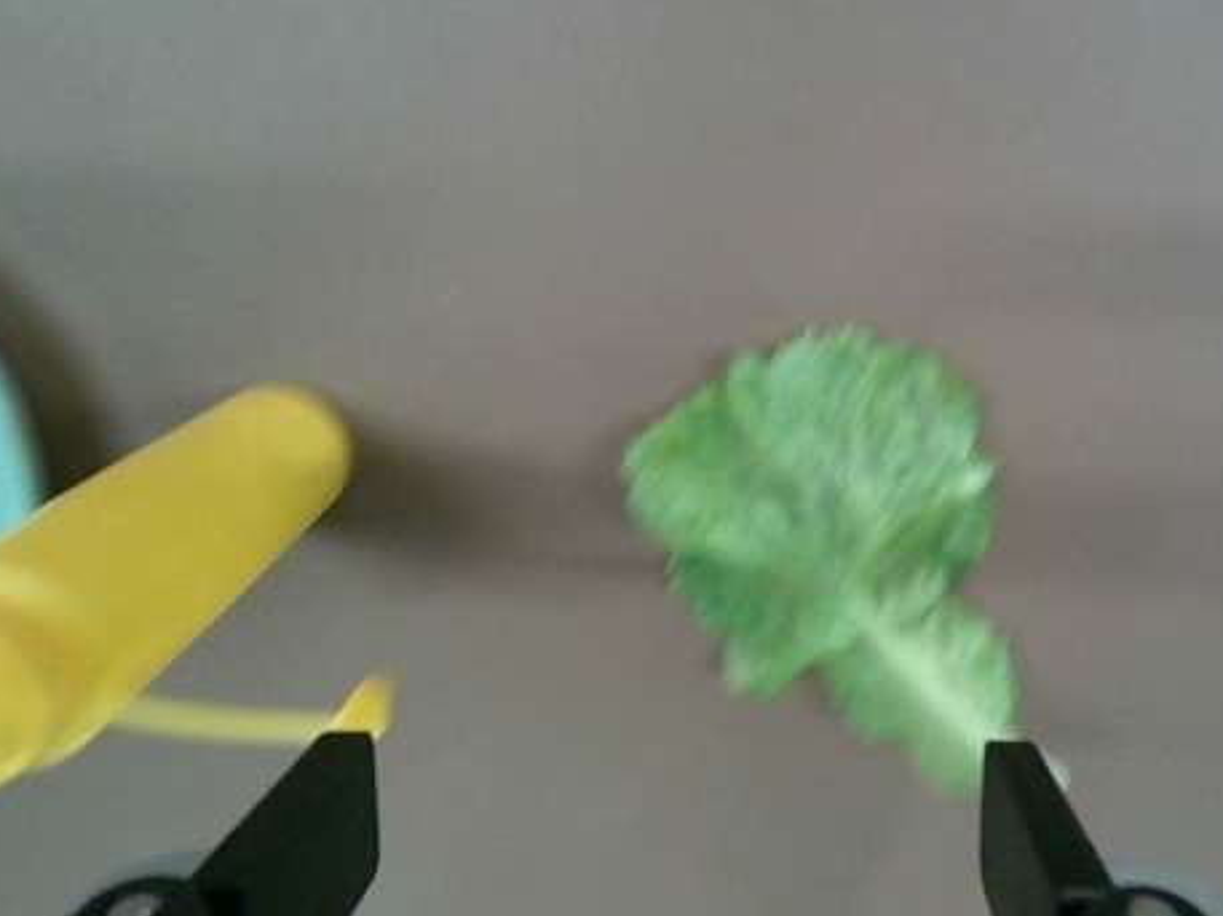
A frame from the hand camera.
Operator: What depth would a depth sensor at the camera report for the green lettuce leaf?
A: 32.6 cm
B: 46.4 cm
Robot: A
